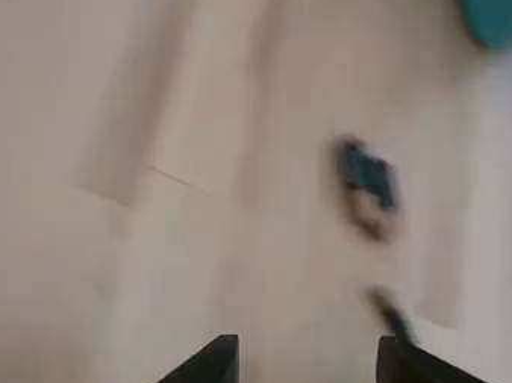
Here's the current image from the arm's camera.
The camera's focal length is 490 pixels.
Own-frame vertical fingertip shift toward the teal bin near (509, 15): up
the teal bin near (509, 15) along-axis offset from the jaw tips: 0.306 meters
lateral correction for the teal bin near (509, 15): 0.169 meters right
